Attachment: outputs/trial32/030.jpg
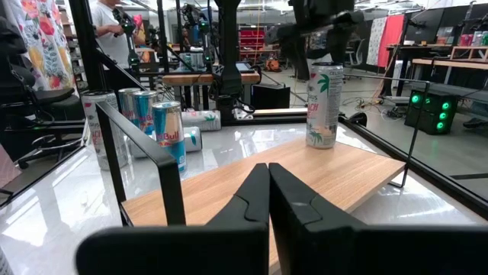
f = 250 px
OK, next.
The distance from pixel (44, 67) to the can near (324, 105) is 3946 millimeters.
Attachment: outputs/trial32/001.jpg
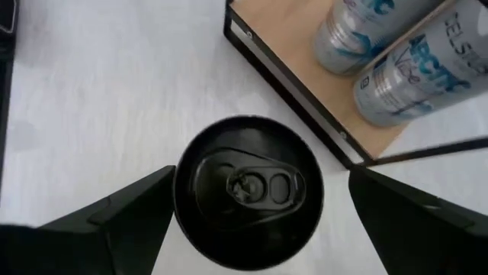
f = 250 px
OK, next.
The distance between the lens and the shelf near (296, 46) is 234 millimeters.
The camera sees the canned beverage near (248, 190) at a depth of 87 millimeters.
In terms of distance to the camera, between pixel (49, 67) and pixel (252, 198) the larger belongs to pixel (49, 67).
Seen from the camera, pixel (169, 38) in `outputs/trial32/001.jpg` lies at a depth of 275 millimeters.
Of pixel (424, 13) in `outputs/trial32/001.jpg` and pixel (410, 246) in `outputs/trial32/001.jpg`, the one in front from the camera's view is pixel (410, 246) in `outputs/trial32/001.jpg`.
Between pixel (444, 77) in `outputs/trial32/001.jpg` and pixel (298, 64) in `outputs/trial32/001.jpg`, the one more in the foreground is pixel (444, 77) in `outputs/trial32/001.jpg`.
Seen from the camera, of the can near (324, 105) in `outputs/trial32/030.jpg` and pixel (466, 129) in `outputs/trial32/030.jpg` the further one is pixel (466, 129) in `outputs/trial32/030.jpg`.
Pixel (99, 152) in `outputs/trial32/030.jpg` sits 493 millimeters from the camera.
